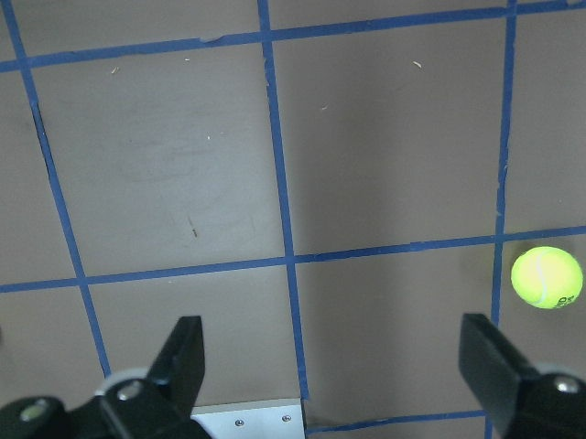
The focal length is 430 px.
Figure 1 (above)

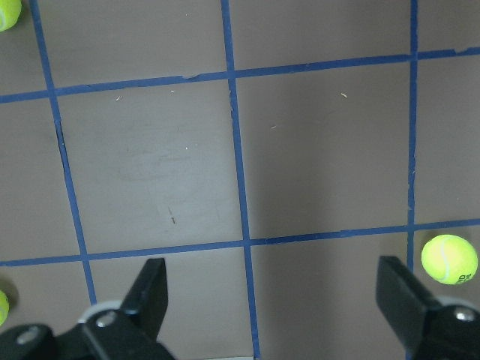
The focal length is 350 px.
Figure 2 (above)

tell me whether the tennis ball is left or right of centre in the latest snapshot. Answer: right
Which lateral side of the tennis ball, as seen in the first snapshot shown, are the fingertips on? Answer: left
